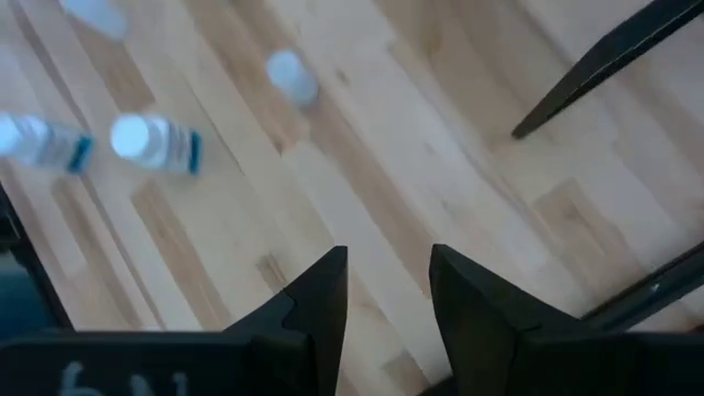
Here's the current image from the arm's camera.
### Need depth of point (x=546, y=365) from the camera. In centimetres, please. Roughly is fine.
Roughly 5 centimetres

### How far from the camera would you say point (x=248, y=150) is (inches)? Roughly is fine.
Roughly 15 inches

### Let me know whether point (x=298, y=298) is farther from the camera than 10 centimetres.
No

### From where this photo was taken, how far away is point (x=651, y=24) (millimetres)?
Roughly 166 millimetres

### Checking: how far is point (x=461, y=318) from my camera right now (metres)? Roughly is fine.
Roughly 0.08 metres

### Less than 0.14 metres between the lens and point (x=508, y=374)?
Yes

